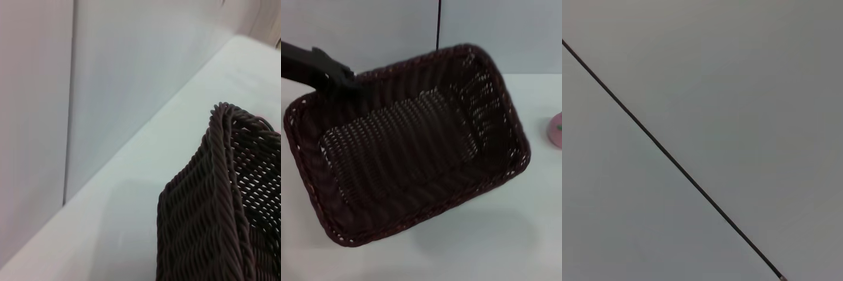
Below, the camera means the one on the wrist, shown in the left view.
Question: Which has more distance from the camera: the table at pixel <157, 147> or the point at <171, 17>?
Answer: table at pixel <157, 147>

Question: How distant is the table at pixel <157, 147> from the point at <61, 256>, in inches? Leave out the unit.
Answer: 8

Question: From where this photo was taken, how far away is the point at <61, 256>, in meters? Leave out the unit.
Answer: 0.36

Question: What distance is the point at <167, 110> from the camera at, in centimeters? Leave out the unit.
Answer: 56

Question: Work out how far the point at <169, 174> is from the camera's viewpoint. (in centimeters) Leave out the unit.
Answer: 46

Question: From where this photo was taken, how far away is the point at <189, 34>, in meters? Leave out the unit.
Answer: 0.51

